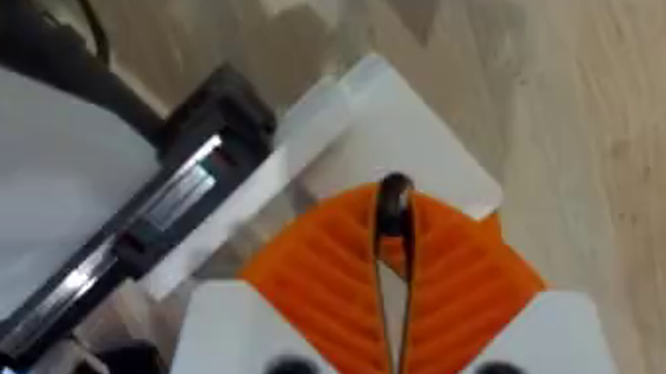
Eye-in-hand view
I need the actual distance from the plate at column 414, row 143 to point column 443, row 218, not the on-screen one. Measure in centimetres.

2.7 cm.

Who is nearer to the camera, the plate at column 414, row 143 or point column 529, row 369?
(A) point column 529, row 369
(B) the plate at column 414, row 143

(A) point column 529, row 369

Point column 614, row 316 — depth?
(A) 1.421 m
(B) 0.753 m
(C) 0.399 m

(C) 0.399 m

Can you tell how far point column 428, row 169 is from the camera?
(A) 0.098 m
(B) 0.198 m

(B) 0.198 m

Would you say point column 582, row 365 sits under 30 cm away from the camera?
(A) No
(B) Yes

(B) Yes

